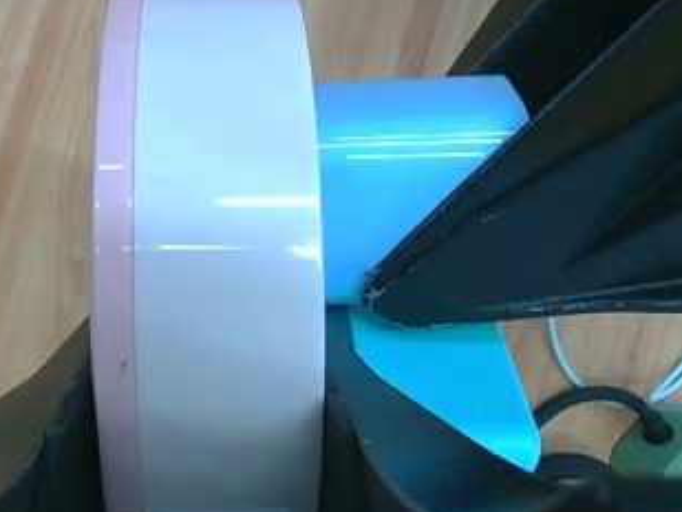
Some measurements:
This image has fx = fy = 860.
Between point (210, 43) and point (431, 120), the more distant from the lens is point (431, 120).
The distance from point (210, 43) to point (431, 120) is 53 mm.
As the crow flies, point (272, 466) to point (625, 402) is 340 mm.
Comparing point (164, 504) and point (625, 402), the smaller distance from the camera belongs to point (164, 504).
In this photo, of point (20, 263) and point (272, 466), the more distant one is point (20, 263).
